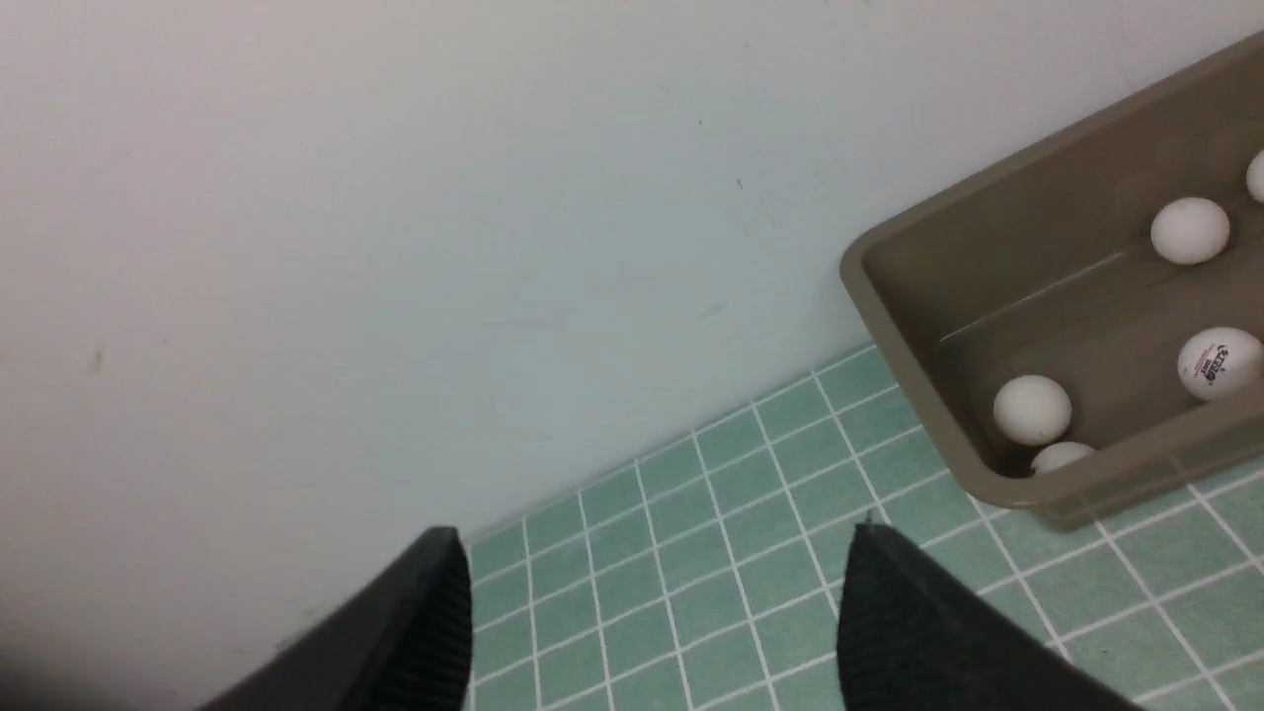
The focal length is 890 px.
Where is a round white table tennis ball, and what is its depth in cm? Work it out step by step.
Position in the image: (1033, 403)
Endpoints: (1032, 375), (1032, 445)
Apparent size = 445 - 375 = 70 px
True size: about 3.9 cm
Distance from the camera = focal length * true size / apparent size = 890 * 3.9 / 70 = 49.6 cm
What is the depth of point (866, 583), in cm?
10.6
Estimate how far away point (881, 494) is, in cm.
53.9
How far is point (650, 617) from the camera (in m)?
0.560
